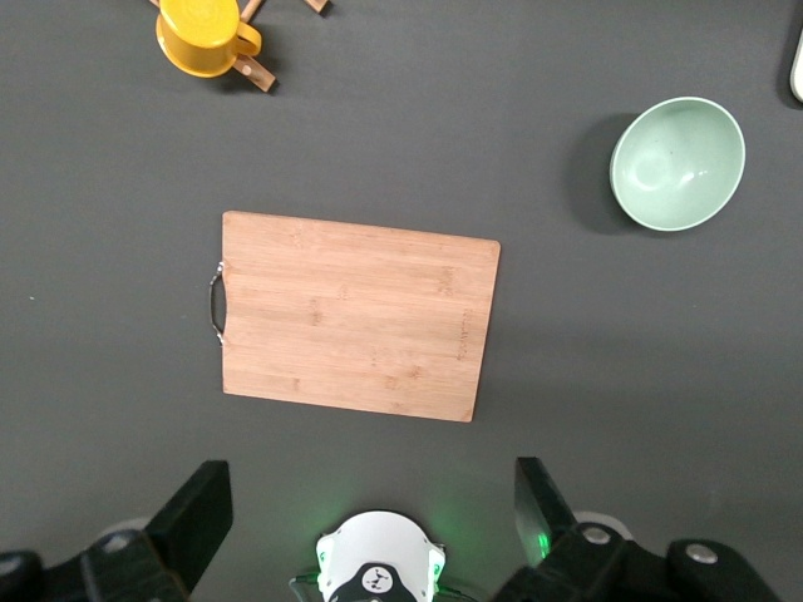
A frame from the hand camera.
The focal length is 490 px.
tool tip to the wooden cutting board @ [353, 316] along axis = 440 mm
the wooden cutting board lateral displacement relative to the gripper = 55 mm left
